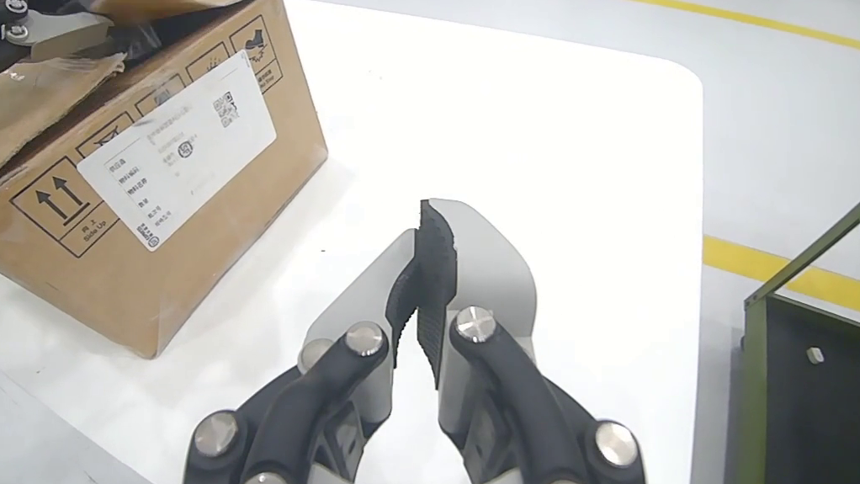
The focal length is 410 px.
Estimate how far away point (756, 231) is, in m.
1.075
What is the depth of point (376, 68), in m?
0.501
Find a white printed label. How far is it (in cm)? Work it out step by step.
Position in the image: (172, 159)
Endpoints: (112, 209), (263, 100)
Size in pixels = sqrt((263 - 112)**2 + (209 - 100)**2) = 186 px
Physical size ~ 12.7 cm
Depth = focal length * physical size / size in pixels = 410 * 12.7 / 186 = 28.0 cm
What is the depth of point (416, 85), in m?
0.477
